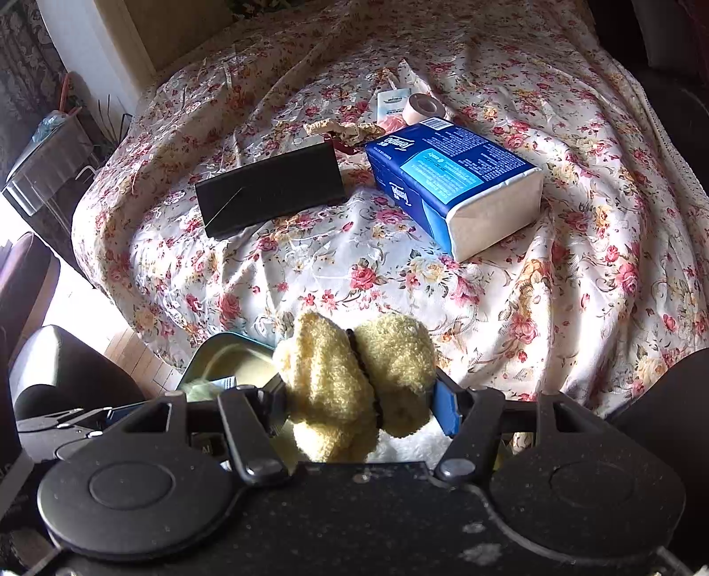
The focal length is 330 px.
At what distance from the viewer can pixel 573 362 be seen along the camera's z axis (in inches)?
7.64

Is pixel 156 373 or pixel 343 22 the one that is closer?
pixel 343 22

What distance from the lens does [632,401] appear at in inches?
6.67

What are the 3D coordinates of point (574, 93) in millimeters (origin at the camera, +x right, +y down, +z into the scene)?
(328, -309, 367)

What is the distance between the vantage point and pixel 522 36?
21.31 inches

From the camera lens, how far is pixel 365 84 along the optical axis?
0.480m

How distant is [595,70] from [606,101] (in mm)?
165

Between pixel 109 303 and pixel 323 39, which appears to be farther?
pixel 109 303

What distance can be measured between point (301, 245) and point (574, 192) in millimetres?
281

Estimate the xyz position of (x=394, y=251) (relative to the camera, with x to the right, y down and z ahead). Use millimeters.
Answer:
(26, -35, 283)

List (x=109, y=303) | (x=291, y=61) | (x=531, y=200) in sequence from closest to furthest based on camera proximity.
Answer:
(x=531, y=200), (x=291, y=61), (x=109, y=303)

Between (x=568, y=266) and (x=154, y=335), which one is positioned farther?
(x=154, y=335)

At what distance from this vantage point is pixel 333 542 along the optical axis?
0.130 ft

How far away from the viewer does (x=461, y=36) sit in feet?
1.745

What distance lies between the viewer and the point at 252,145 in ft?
1.519

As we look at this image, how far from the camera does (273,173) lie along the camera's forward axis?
1.086 ft

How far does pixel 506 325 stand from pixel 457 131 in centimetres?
19.2

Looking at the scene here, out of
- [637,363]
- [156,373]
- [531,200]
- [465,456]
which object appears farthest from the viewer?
[156,373]

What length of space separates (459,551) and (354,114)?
20.32 inches

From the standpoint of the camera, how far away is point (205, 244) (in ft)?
1.145

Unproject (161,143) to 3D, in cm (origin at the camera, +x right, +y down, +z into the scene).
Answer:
(-33.5, -24.6, 43.4)

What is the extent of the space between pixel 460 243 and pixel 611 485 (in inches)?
8.61

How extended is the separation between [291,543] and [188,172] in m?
0.553
